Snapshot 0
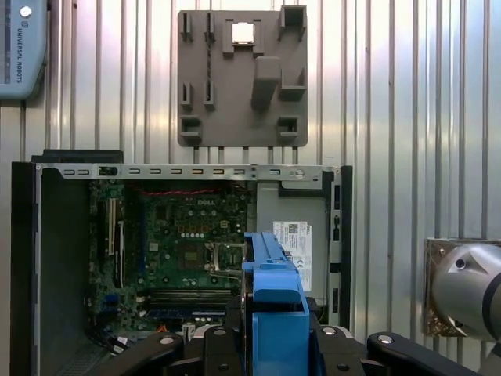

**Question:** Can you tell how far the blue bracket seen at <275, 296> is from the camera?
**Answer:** Around 12.2 centimeters.

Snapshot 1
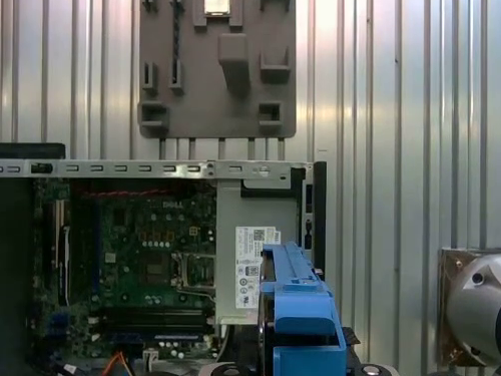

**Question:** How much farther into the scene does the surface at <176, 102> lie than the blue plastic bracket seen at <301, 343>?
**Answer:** Around 41.2 centimeters.

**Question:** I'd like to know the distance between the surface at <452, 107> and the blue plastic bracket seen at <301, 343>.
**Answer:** Around 51.1 centimeters.

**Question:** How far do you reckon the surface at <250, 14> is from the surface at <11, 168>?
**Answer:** Around 34.6 centimeters.

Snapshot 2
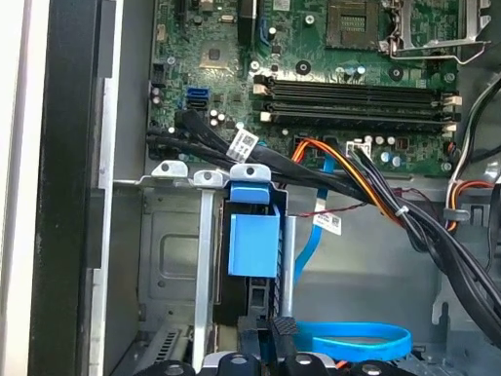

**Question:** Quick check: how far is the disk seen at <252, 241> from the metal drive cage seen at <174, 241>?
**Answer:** Around 17.1 centimeters.

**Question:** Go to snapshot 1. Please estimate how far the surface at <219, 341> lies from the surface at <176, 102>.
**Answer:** Around 32.1 centimeters.

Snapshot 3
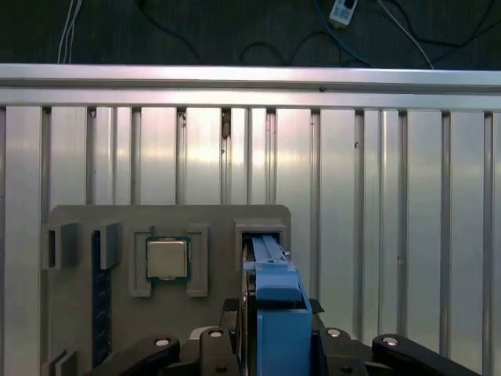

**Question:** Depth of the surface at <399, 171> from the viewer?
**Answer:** Around 28.3 centimeters.

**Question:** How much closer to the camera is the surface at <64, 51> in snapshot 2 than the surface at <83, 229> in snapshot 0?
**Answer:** 30.9 centimeters.

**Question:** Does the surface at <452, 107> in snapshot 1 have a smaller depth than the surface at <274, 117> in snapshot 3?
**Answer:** Nope.

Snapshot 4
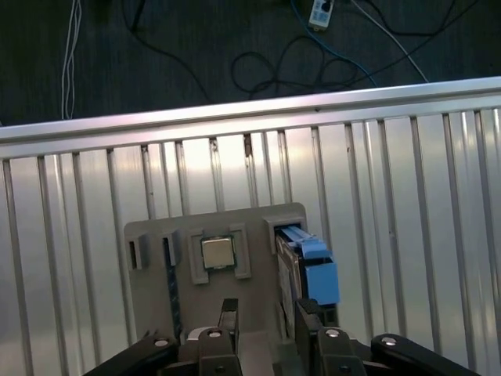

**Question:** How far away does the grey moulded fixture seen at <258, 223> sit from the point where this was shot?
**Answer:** Around 35.4 centimeters.

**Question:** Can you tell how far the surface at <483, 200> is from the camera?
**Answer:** Around 37.1 centimeters.

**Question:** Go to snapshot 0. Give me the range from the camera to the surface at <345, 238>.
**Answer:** Around 33.5 centimeters.

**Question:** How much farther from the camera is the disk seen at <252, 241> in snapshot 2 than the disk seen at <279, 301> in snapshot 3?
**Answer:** 5.0 centimeters.

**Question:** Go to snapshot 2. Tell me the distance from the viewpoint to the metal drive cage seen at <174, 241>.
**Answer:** Around 32.4 centimeters.

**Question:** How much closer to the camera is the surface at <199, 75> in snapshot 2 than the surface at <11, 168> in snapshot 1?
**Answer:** 6.1 centimeters.

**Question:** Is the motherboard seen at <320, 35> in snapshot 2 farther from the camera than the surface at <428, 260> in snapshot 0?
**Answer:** Nope.

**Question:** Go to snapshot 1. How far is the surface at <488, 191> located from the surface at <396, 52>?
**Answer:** Around 23.1 centimeters.

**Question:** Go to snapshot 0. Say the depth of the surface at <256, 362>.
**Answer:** Around 11.7 centimeters.

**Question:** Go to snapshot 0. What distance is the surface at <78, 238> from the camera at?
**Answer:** Around 43.3 centimeters.

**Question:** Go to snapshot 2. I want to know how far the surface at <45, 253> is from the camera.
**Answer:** Around 14.7 centimeters.

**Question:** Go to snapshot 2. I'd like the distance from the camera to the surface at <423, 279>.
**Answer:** Around 33.1 centimeters.

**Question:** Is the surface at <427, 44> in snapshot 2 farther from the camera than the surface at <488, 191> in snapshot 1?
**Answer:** Nope.

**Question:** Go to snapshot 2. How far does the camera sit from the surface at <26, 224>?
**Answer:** Around 31.9 centimeters.

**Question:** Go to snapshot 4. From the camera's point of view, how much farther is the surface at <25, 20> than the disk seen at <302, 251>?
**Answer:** Around 98.9 centimeters.

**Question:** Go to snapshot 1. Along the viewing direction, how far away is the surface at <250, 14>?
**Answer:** Around 53.2 centimeters.

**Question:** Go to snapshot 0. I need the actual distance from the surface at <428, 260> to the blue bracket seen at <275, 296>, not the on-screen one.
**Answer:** Around 48.4 centimeters.

